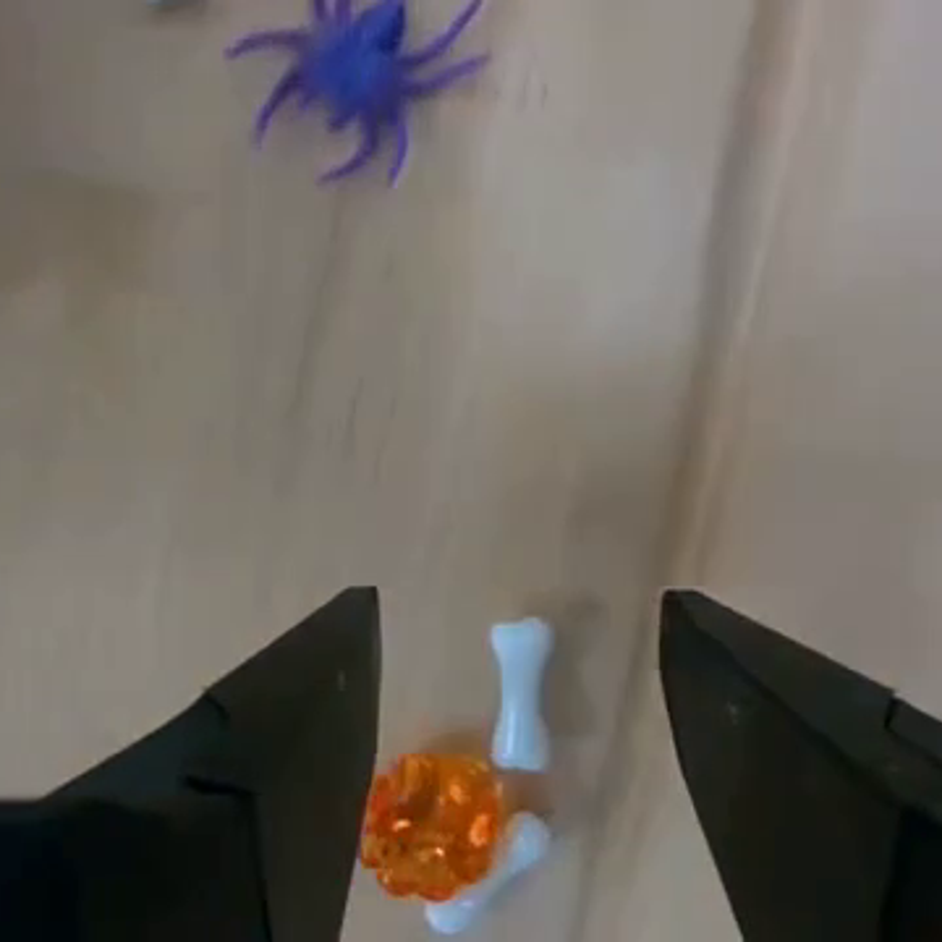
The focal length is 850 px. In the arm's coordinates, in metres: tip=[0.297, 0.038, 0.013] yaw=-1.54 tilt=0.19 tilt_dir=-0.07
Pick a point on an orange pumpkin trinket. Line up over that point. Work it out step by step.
Orange pumpkin trinket: pixel (433, 817)
Spot straight below the gripper: (509, 577)
Gap right in the image ≈ -0.012 m
Gap up in the image ≈ -0.038 m
Image right, in the arm's axes = (cos(yaw), sin(yaw)) = (cos(-1.54), sin(-1.54)) = (0.031, -1.000)
Image up, in the arm's axes = (-sin(yaw), cos(yaw)) = (1.000, 0.031)
Move = gap right × image right + gap up × image up = -0.012 × (0.031, -1.000) + (-0.038) × (1.000, 0.031) = (-0.038, 0.011) m
Target = tip + move = (0.297, 0.038) + (-0.038, 0.011) = (0.259, 0.049) m
Length of the move = √((-0.038)² + 0.011²) = 0.040 m
Already lined up (within 0.02 m)? 0.040 ≥ 0.02, so no
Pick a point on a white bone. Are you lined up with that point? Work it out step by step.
White bone: pixel (519, 692)
Spot straight below the gripper: (509, 577)
Gap right in the image ≈ 0.001 m
Gap up in the image ≈ -0.019 m
Image right, in the arm's axes = (cos(yaw), sin(yaw)) = (cos(-1.54), sin(-1.54)) = (0.031, -1.000)
Image up, in the arm's axes = (-sin(yaw), cos(yaw)) = (1.000, 0.031)
Move = gap right × image right + gap up × image up = 0.001 × (0.031, -1.000) + (-0.019) × (1.000, 0.031) = (-0.019, -0.002) m
Target = tip + move = (0.297, 0.038) + (-0.019, -0.002) = (0.278, 0.036) m
Length of the move = √((-0.019)² + (-0.002)²) = 0.019 m
Lined up (within 0.02 m)? 0.019 < 0.02, so yes
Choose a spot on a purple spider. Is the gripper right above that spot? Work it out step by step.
Purple spider: pixel (365, 61)
Spot straight below the gripper: (509, 577)
Gap right in the image ≈ -0.021 m
Gap up in the image ≈ 0.075 m
Image right, in the arm's axes = (cos(yaw), sin(yaw)) = (cos(-1.54), sin(-1.54)) = (0.031, -1.000)
Image up, in the arm's axes = (-sin(yaw), cos(yaw)) = (1.000, 0.031)
Move = gap right × image right + gap up × image up = -0.021 × (0.031, -1.000) + 0.075 × (1.000, 0.031) = (0.074, 0.023) m
Target = tip + move = (0.297, 0.038) + (0.074, 0.023) = (0.371, 0.061) m
Length of the move = √(0.074² + 0.023²) = 0.077 m
Lined up (within 0.02 m)? 0.077 ≥ 0.02, so no
